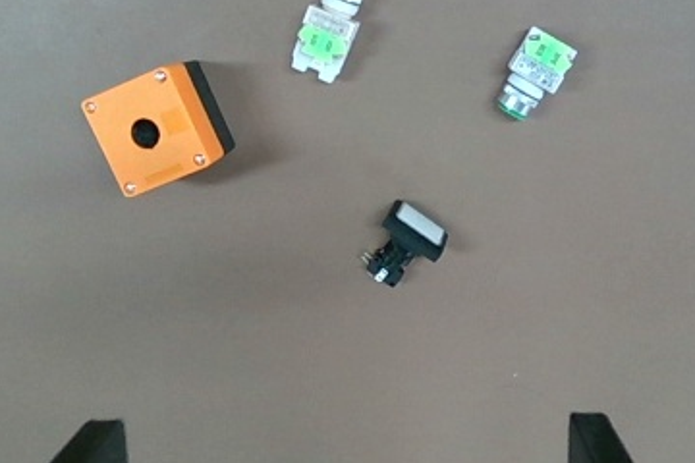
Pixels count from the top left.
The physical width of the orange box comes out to 9 cm.
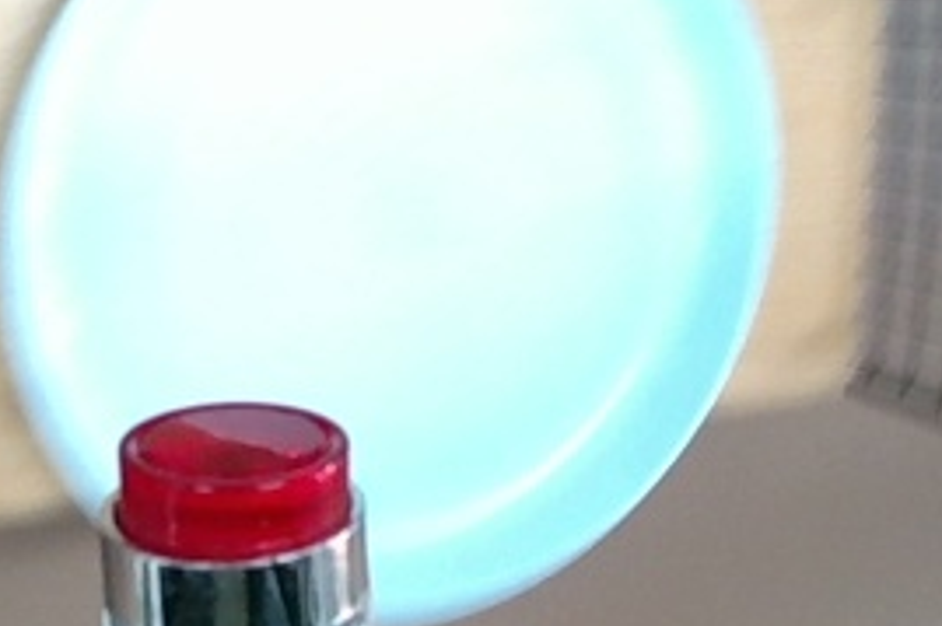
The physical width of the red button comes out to 2 cm.
